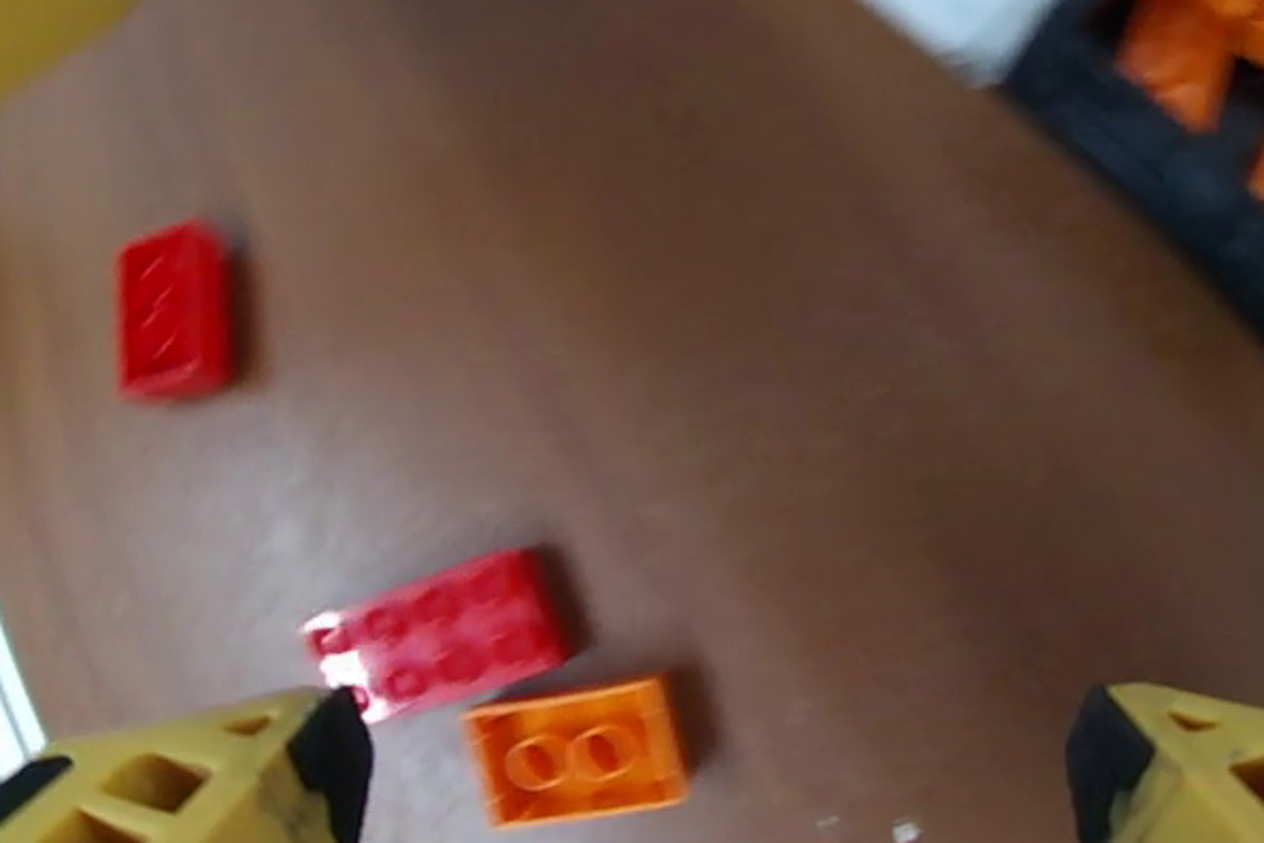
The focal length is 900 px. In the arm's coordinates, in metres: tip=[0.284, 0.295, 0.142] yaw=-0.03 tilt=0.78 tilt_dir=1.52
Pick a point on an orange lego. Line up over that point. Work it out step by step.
Orange lego: at (579, 754)
Going straight down, the gripper lands at: (744, 651)
Error right in the image ≈ -0.040 m
Error up in the image ≈ -0.025 m
Image right, in the arm's axes = (cos(yaw), sin(yaw)) = (cos(-0.03), sin(-0.03)) = (1.000, -0.030)
Image up, in the arm's axes = (-sin(yaw), cos(yaw)) = (0.030, 1.000)
Move = error right × image right + error up × image up = -0.040 × (1.000, -0.030) + (-0.025) × (0.030, 1.000) = (-0.041, -0.024) m
Target = tip + move = (0.284, 0.295) + (-0.041, -0.024) = (0.243, 0.271) m
Length of the move = √((-0.041)² + (-0.024)²) = 0.048 m
Already lined up (within 0.02 m)? 0.048 ≥ 0.02, so no
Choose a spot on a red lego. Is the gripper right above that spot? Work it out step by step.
Red lego: at (462, 633)
Going straight down, the gripper lands at: (744, 651)
Error right in the image ≈ -0.069 m
Error up in the image ≈ 0.004 m
Image right, in the arm's axes = (cos(yaw), sin(yaw)) = (cos(-0.03), sin(-0.03)) = (1.000, -0.030)
Image up, in the arm's axes = (-sin(yaw), cos(yaw)) = (0.030, 1.000)
Move = error right × image right + error up × image up = -0.069 × (1.000, -0.030) + 0.004 × (0.030, 1.000) = (-0.069, 0.006) m
Target = tip + move = (0.284, 0.295) + (-0.069, 0.006) = (0.215, 0.301) m
Length of the move = √((-0.069)² + 0.006²) = 0.069 m
Lined up (within 0.02 m)? 0.069 ≥ 0.02, so no
